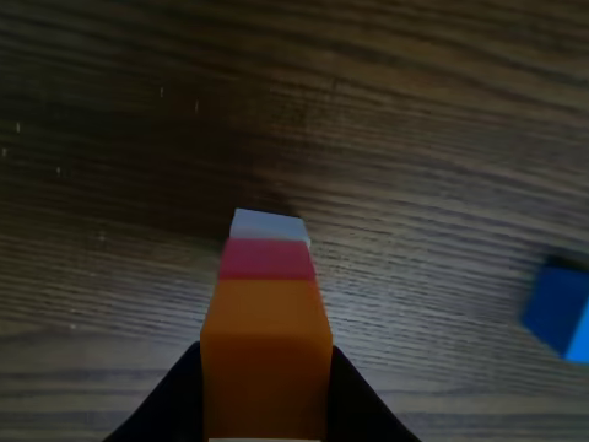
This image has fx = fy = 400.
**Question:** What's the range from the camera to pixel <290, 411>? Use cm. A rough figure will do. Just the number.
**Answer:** 8

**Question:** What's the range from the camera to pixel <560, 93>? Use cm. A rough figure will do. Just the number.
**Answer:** 15

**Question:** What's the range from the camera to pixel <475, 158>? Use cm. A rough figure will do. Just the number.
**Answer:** 15

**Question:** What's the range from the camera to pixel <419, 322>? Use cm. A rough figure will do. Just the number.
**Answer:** 17

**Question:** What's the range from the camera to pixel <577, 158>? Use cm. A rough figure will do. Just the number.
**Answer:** 16

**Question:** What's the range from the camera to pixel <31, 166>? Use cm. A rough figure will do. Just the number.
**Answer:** 14

